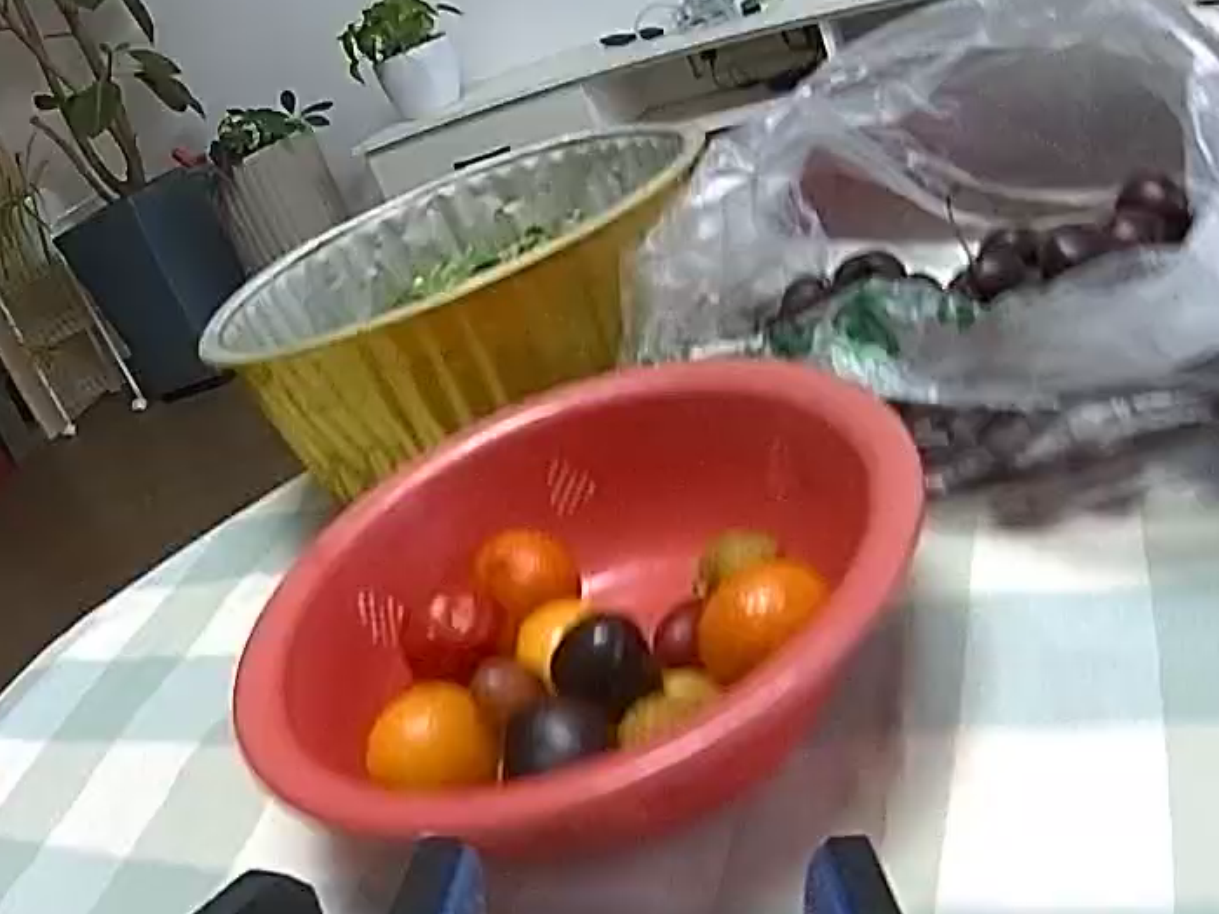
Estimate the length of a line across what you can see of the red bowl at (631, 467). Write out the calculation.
True size ≈ 18.2 cm
Edge pixels: (266, 786), (914, 450)
Apparent size = √((914 - 266)² + (786 - 450)²) = 730 px
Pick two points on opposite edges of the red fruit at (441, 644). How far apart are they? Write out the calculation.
True size ≈ 2.9 cm
Edge pixels: (412, 670), (492, 601)
Apparent size = √((492 - 412)² + (670 - 601)²) = 106 px
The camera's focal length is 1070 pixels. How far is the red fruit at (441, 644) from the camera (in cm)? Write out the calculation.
Depth = focal length · true size / apparent size = 1070 · 2.9 / 106 = 29.3 cm
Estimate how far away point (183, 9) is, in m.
2.22
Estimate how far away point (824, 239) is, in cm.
41.1
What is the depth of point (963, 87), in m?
0.35
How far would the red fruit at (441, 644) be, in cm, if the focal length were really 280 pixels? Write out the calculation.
Depth = focal length · true size / apparent size = 280 · 2.9 / 106 = 7.7 cm
